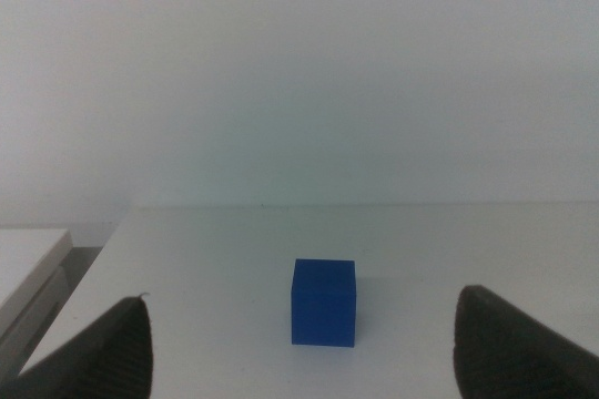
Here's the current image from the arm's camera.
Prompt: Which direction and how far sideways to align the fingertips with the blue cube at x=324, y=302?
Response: 0.026 metres to the right

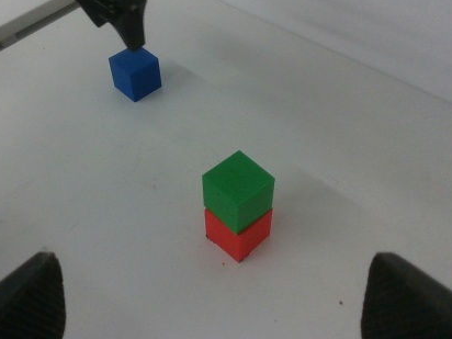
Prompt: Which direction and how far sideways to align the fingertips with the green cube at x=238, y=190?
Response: 0.040 metres to the right

